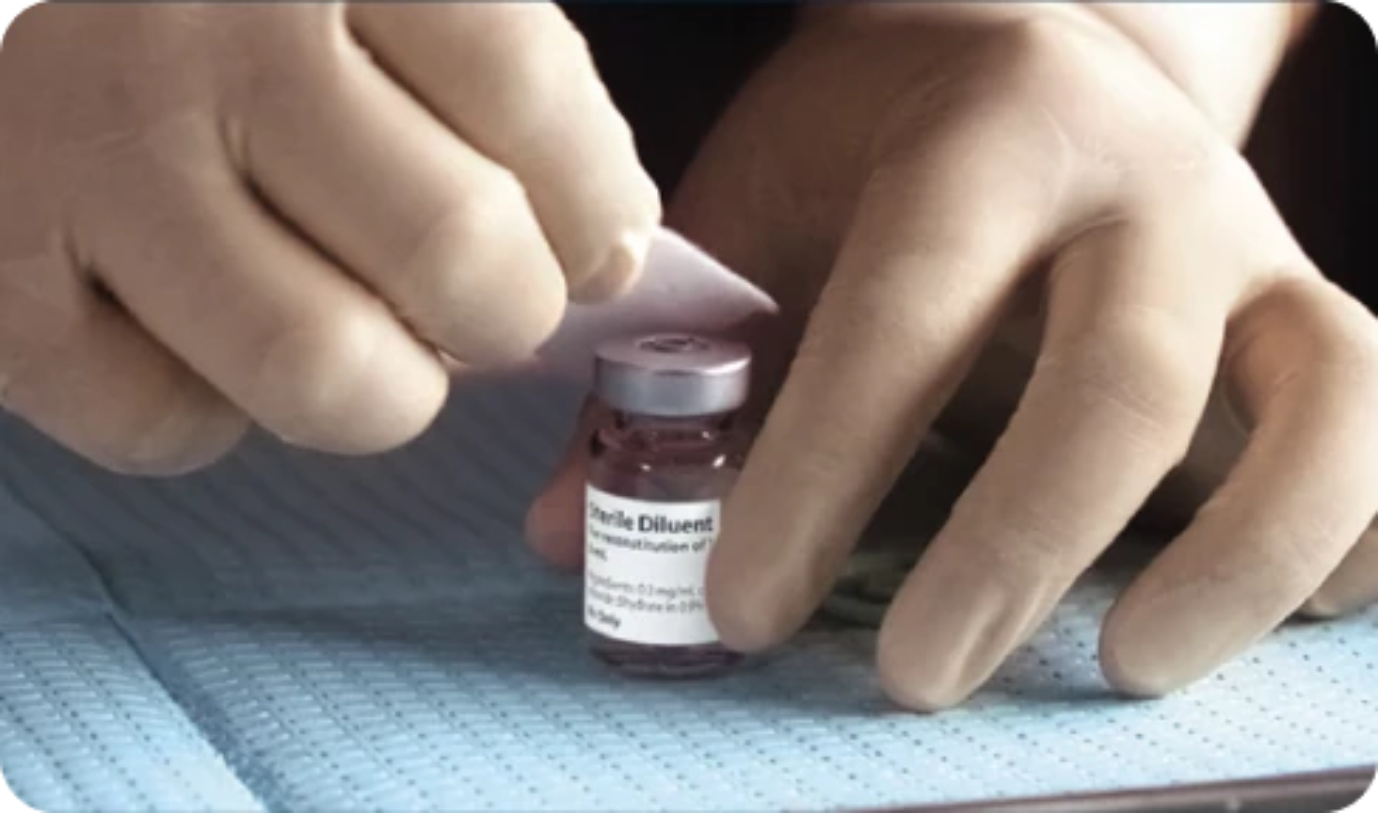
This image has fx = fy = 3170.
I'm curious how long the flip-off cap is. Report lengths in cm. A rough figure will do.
2
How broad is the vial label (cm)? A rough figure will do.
2
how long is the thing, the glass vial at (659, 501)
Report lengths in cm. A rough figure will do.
4
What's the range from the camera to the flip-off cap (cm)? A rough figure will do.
40
